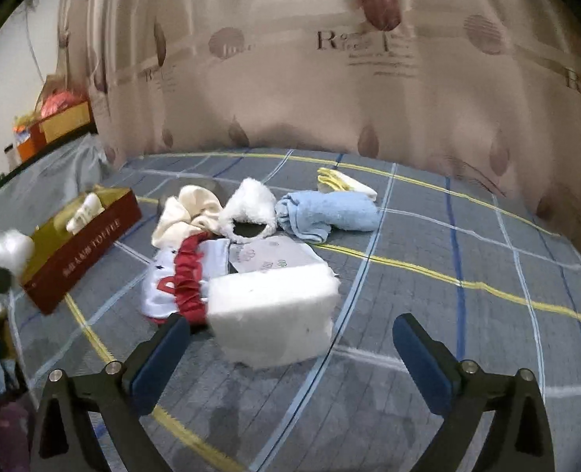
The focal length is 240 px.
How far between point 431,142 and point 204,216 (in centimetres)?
39.0

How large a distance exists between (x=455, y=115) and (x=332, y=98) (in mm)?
228

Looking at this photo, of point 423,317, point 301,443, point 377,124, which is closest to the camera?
point 301,443

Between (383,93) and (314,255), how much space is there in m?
0.313

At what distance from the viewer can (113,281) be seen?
0.220m

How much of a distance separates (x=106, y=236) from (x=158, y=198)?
135 millimetres

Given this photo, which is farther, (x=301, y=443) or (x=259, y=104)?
(x=259, y=104)

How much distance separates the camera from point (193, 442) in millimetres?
98

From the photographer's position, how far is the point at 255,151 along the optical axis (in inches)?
20.01

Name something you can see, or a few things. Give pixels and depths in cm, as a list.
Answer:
- rolled blue towel (328, 214): 25.0 cm
- white foam block (273, 316): 11.5 cm
- fluffy white hat (251, 210): 25.6 cm
- red-and-white frilled garment (183, 281): 17.0 cm

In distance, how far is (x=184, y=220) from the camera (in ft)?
0.837

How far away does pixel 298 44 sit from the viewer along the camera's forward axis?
0.353m

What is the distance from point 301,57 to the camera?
0.368 meters

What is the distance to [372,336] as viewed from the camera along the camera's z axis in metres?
0.164

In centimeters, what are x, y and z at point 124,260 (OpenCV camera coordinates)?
(-20.7, 2.9, 25.0)

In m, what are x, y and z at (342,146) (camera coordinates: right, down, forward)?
(0.101, -0.177, 0.447)

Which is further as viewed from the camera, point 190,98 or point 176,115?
point 176,115

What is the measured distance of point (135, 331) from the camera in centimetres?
16.8
